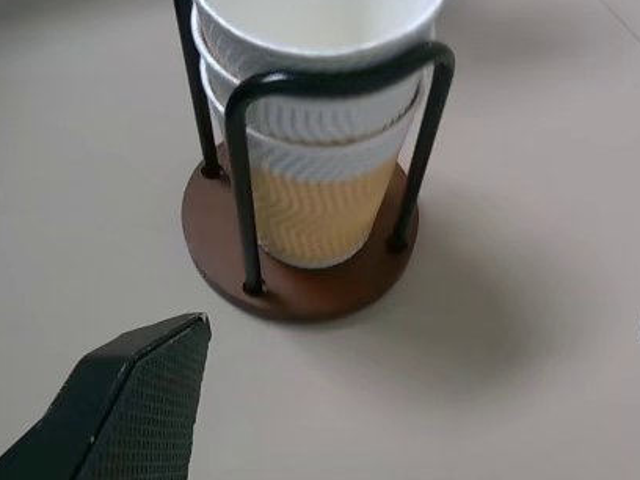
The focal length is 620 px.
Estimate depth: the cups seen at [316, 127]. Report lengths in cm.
17.7 cm
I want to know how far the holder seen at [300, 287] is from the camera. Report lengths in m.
0.257 m
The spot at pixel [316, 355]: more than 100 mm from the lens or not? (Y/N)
Y
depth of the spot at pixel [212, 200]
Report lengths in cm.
27.6 cm
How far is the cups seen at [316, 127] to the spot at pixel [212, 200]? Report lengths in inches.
4.4 in
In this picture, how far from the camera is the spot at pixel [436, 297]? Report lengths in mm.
265 mm
